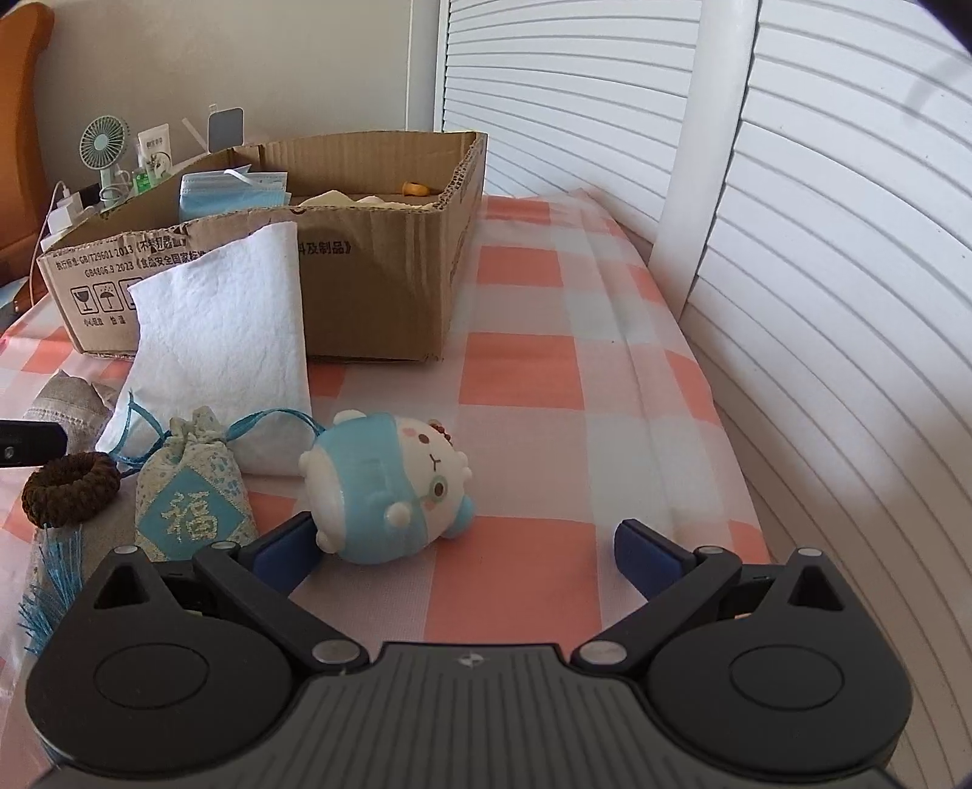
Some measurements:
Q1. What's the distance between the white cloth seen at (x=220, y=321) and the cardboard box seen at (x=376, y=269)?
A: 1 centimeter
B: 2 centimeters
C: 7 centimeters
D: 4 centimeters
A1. C: 7 centimeters

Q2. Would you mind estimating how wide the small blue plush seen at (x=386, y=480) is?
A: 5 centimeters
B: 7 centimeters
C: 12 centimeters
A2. A: 5 centimeters

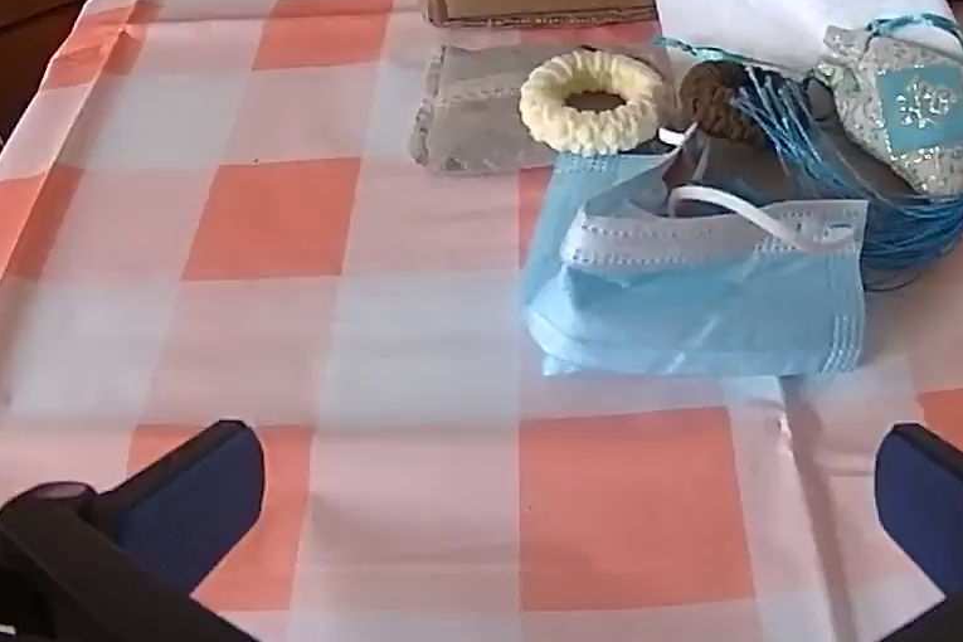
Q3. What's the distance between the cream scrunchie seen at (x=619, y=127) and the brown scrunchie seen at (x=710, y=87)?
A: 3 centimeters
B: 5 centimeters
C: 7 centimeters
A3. A: 3 centimeters

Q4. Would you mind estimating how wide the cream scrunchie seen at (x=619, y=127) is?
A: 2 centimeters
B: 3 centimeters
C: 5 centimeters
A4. C: 5 centimeters

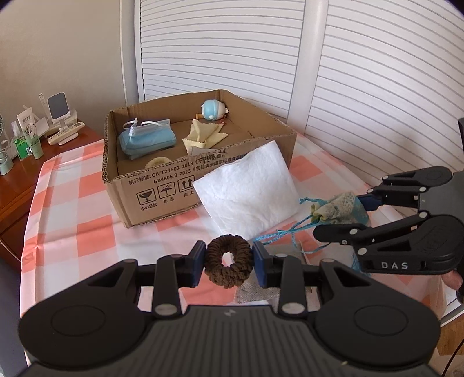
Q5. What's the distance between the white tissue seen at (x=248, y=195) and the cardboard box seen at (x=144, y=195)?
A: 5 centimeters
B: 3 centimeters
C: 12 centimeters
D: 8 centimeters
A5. C: 12 centimeters

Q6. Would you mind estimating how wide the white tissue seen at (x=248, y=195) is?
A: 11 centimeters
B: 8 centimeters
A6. A: 11 centimeters

